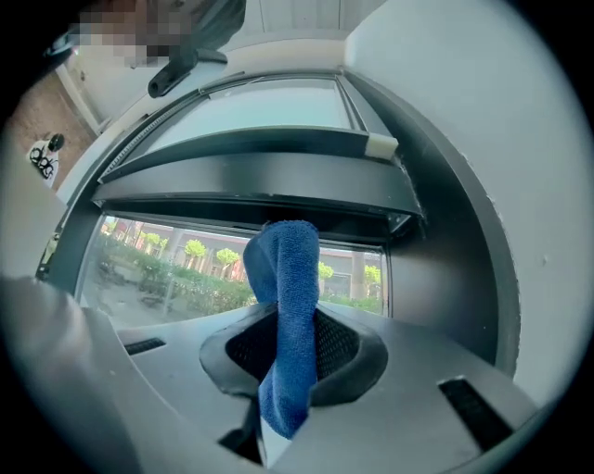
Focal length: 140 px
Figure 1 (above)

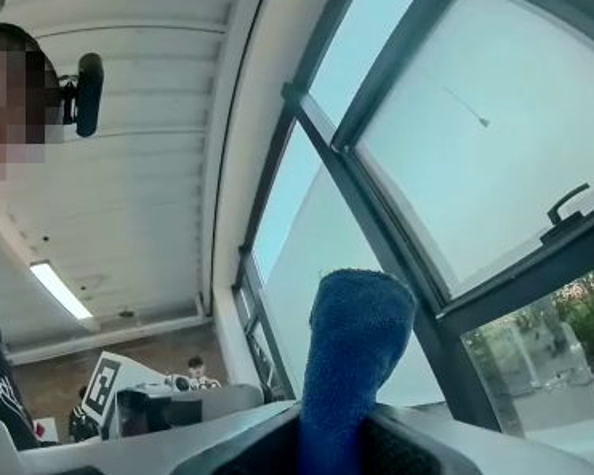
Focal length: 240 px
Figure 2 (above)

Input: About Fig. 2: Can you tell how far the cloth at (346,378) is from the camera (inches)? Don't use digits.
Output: three inches
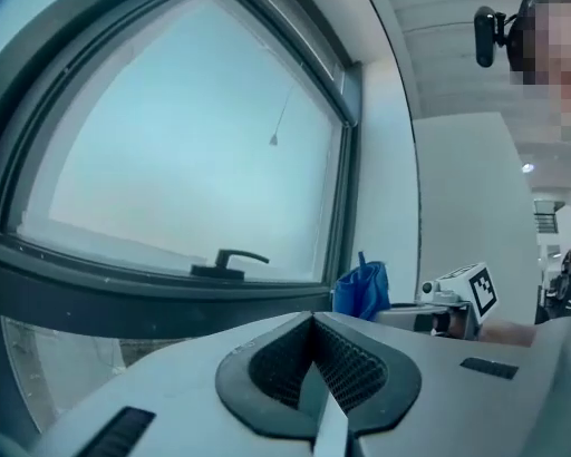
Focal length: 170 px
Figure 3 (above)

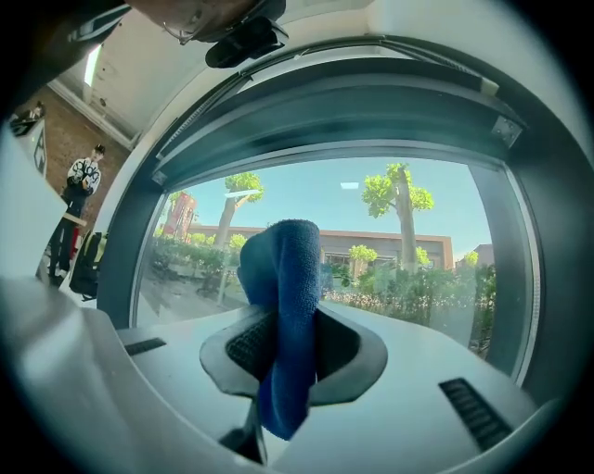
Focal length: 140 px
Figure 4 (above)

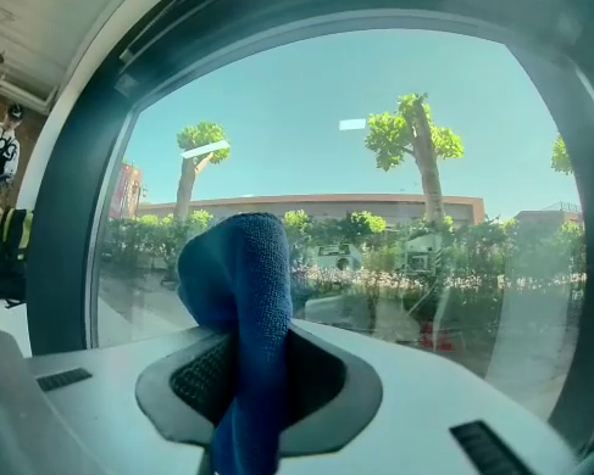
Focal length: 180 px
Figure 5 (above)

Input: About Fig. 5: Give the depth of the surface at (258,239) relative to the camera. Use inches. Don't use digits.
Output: four inches
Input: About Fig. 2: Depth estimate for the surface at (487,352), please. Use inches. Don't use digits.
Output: twenty-two inches
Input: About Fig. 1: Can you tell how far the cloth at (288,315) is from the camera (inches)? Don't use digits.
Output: three inches
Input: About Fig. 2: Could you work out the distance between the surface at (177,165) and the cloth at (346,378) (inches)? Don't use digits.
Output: eighty-nine inches
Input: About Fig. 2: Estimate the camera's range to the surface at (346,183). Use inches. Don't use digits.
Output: thirty-eight inches
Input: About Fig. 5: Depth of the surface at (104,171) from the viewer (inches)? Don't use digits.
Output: nine inches
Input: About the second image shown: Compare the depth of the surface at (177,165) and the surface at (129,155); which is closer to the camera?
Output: the surface at (129,155)
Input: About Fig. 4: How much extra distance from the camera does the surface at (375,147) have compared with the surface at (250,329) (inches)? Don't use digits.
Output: four inches
